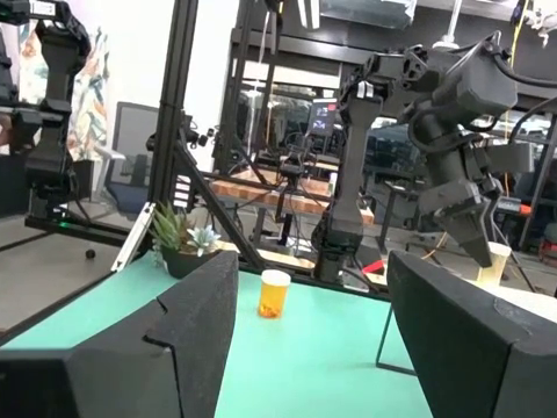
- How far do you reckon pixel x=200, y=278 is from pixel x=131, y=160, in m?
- Approx. 2.021 meters
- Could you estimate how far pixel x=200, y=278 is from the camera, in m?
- Approx. 0.085 meters
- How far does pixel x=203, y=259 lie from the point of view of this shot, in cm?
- Approx. 64.7 centimeters
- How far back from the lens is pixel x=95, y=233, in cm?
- Approx. 72.5 centimeters
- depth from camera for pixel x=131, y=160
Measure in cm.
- Approx. 194.9 centimeters
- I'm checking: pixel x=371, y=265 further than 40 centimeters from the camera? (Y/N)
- Y
